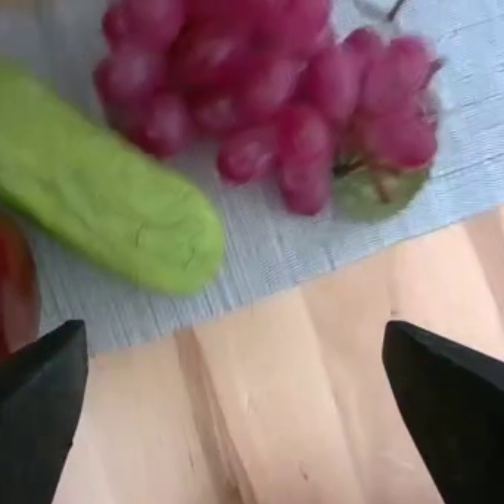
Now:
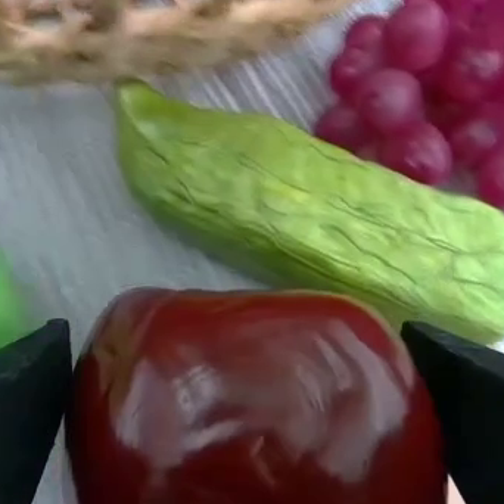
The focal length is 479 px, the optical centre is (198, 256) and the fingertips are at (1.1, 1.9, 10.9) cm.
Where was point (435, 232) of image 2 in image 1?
[134, 202]
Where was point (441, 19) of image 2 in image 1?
[172, 6]
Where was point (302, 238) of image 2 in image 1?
[19, 189]
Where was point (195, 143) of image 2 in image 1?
out of view
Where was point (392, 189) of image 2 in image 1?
[109, 158]
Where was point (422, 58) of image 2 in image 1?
[157, 40]
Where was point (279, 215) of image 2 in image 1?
[2, 167]
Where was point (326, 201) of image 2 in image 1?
[47, 160]
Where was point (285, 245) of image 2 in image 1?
[5, 193]
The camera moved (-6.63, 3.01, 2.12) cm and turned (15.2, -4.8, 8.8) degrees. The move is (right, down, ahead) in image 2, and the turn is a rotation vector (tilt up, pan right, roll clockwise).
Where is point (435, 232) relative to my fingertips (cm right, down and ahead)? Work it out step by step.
Same point in image 1: (134, 202)
Lens distortion: small
With the camera's turn undone = (134, 202) rotated by (-15.2, 4.8, -8.8) degrees = (177, 337)
Shift in x = 177 - 435 = -258 px
Pixels from centre = 177 - 198 = -21 px
Depth = (focal length * move right - pixels from centre * move ahead) / shift = (479 * (-6.63) - (-21) * 2.12) / (-258) = (-3175.77 - (-44.52)) / (-258) = -3131.25 / (-258) = 12.1 cm
Right of the camera = (x - centre x) * depth / focal length = (435 - 198) * 12.1 / 479 = 6.0 cm
Down from the camera = (y - centre y) * depth / focal length = (232 - 256) * 12.1 / 479 = -0.6 cm
Offset = (right, down, depth) - fingertips = (6.0, -0.6, 12.1) - (1.1, 1.9, 10.9) = (4.9, -2.5, 1.2) cm
Would the fingertips close on that exact spot? no
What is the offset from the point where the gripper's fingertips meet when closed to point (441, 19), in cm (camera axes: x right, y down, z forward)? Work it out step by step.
Same point in image 1: (172, 6)
Lens distortion: small
With the camera's turn undone = (172, 6) rotated by (-15.2, 4.8, -8.8) degrees = (188, 154)
Shift in x = 188 - 441 = -253 px
Pixels from centre = 188 - 198 = -10 px
Depth = (focal length * move right - pixels from centre * move ahead) / shift = (479 * (-6.63) - (-10) * 2.12) / (-253) = (-3175.77 - (-21.2)) / (-253) = -3154.57 / (-253) = 12.5 cm
Right of the camera = (x - centre x) * depth / focal length = (441 - 198) * 12.5 / 479 = 6.3 cm
Down from the camera = (y - centre y) * depth / focal length = (19 - 256) * 12.5 / 479 = -6.2 cm
Offset = (right, down, depth) - fingertips = (6.3, -6.2, 12.5) - (1.1, 1.9, 10.9) = (5.2, -8.1, 1.6) cm
Would the fingertips close on that exact spot? no
